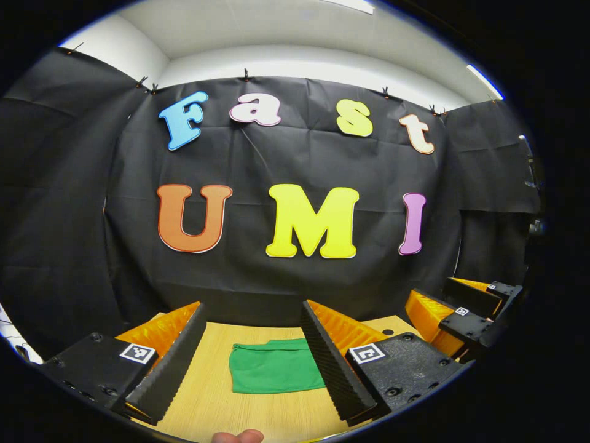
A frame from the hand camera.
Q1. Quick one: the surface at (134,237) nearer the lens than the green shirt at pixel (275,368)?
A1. Nope

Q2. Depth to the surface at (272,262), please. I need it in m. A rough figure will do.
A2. I'd say 0.69 m.

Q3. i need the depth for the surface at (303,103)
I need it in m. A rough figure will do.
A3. The surface at (303,103) sits about 0.74 m away.

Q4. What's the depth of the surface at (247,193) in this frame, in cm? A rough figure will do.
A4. 70 cm from the camera.

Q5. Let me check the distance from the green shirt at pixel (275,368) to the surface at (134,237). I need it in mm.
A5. 771 mm

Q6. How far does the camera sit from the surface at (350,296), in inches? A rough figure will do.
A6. Its depth is about 29 in.

